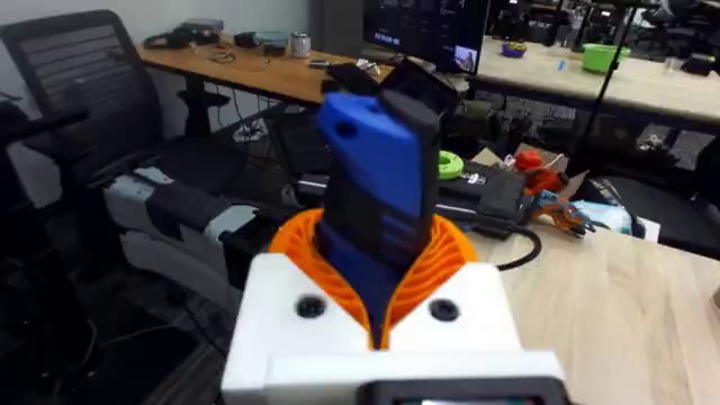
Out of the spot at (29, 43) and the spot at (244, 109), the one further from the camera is the spot at (244, 109).
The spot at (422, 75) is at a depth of 1.09 m.
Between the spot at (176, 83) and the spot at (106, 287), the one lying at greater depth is the spot at (176, 83).
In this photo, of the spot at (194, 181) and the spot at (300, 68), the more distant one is the spot at (300, 68).
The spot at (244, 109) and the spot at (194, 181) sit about 1.27 m from each other.
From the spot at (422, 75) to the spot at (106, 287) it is 1.39 m.
